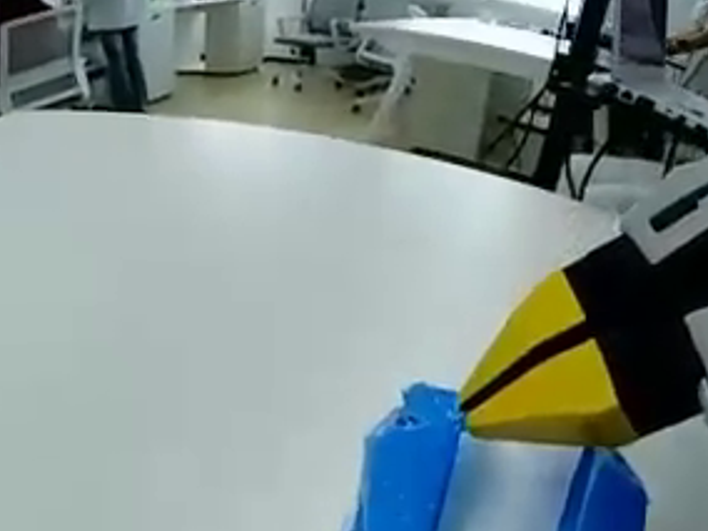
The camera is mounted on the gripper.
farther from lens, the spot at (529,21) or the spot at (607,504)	the spot at (529,21)
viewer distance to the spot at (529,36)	245.0 centimeters
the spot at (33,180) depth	47.4 centimeters
